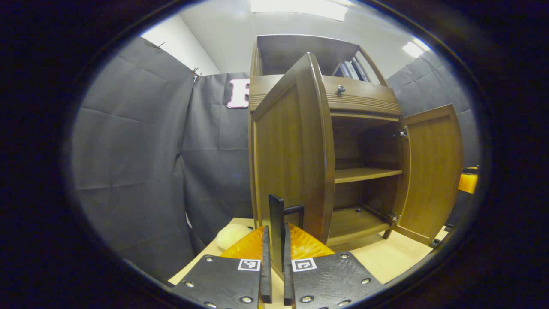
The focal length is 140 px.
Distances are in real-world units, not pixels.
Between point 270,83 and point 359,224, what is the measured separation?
30.69 inches

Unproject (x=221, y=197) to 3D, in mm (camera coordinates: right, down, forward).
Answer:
(-402, 354, 935)

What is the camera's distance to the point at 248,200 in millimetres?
954

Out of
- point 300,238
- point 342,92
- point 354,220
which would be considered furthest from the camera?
point 354,220

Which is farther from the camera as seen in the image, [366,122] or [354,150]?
[354,150]

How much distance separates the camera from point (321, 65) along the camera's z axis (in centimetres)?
68.0

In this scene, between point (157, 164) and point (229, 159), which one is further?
point (229, 159)

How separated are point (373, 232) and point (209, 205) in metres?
1.064

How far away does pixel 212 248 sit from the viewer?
1.526 ft

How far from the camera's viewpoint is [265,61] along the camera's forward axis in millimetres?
741

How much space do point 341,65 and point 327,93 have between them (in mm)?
464

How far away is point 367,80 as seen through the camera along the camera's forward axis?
0.508 meters

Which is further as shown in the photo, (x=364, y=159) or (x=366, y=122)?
(x=364, y=159)

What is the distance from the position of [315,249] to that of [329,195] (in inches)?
2.49

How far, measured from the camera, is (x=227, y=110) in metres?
1.029

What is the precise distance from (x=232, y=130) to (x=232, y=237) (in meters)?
0.833

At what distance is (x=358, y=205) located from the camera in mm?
714

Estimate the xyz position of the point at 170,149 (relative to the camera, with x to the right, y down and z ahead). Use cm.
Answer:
(-73.9, -5.4, 77.7)

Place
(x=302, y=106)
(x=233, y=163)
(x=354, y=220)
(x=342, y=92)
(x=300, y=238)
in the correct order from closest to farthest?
1. (x=300, y=238)
2. (x=302, y=106)
3. (x=342, y=92)
4. (x=354, y=220)
5. (x=233, y=163)

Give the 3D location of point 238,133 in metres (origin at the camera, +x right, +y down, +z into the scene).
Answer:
(-0.274, -0.195, 1.010)

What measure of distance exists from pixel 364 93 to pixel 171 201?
4.123ft

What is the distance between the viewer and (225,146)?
0.985 m

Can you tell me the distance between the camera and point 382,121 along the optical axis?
422mm
